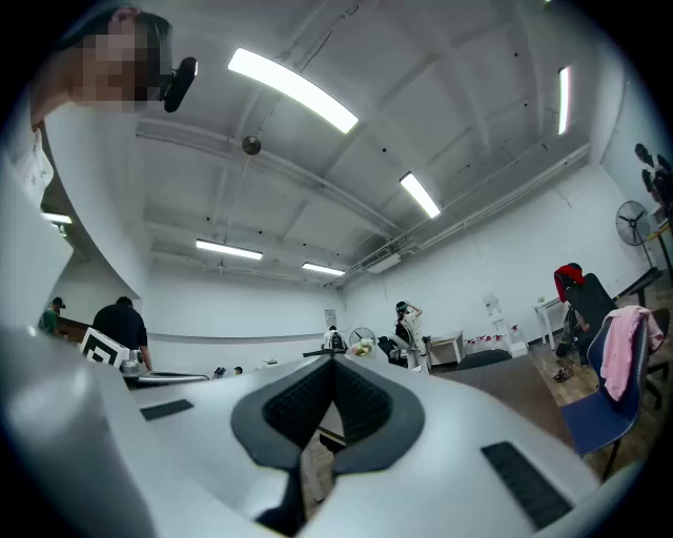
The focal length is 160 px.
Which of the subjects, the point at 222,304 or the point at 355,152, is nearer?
the point at 355,152

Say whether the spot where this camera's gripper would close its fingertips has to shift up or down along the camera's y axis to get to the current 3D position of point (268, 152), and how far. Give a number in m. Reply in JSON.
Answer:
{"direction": "up", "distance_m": 1.656}

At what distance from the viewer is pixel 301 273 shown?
14.609 feet

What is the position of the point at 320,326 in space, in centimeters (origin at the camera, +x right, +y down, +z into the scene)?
(-47.7, 148.7, 456.0)

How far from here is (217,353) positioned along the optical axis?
2.689 metres

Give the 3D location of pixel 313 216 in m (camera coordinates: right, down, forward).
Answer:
(-0.441, -1.156, 2.994)

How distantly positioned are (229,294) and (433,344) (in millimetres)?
4318

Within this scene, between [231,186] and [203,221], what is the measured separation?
980 mm

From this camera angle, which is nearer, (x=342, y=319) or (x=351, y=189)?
(x=351, y=189)

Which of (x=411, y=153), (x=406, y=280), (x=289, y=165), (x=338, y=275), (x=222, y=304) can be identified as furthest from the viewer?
(x=338, y=275)

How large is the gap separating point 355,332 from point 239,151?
480.8 centimetres

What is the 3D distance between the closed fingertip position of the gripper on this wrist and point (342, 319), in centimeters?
527.0

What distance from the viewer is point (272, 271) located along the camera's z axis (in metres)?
3.938

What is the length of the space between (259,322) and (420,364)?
3.493m

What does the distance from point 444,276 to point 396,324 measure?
5.513 ft

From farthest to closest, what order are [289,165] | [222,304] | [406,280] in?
[406,280], [222,304], [289,165]

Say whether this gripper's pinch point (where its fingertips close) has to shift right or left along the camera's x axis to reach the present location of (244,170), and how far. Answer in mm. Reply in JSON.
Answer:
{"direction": "left", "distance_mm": 1010}

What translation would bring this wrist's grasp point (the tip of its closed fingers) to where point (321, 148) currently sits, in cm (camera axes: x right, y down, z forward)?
(-21.1, -188.7, 182.4)

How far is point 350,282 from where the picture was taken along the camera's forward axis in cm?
549.9

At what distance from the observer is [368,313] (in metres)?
4.662

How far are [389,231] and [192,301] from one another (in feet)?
15.757

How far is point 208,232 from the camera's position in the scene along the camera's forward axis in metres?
2.390

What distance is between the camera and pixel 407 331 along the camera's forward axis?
2459 mm

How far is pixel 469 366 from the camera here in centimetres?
84.6

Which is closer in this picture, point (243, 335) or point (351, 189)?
point (351, 189)

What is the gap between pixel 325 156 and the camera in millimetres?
2047

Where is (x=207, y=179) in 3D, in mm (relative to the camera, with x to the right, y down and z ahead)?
(-1922, -1448, 1777)
